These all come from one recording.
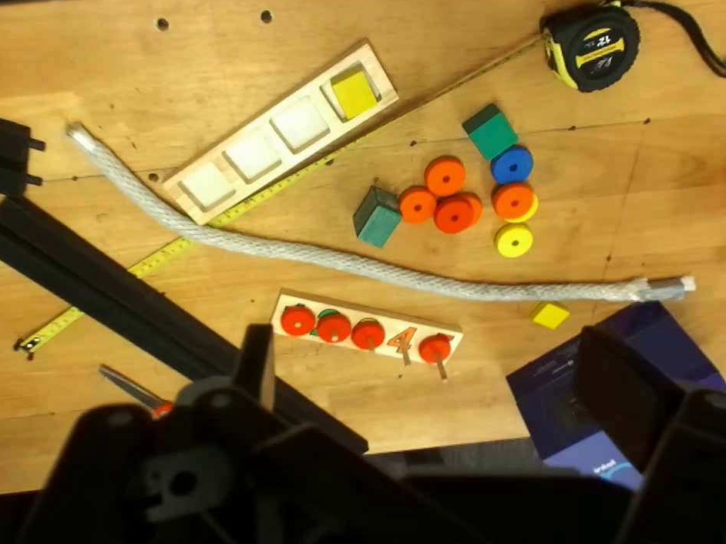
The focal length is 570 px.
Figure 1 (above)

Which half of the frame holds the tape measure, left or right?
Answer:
Right
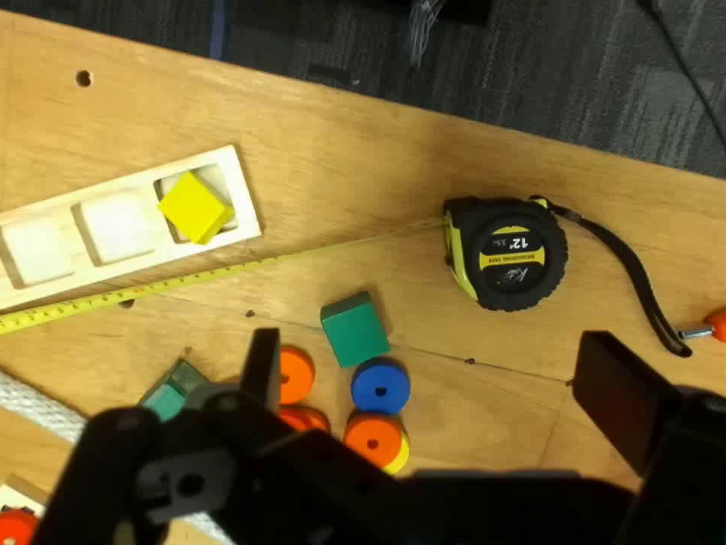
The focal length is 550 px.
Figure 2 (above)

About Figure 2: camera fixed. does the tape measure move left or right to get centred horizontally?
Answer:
Left
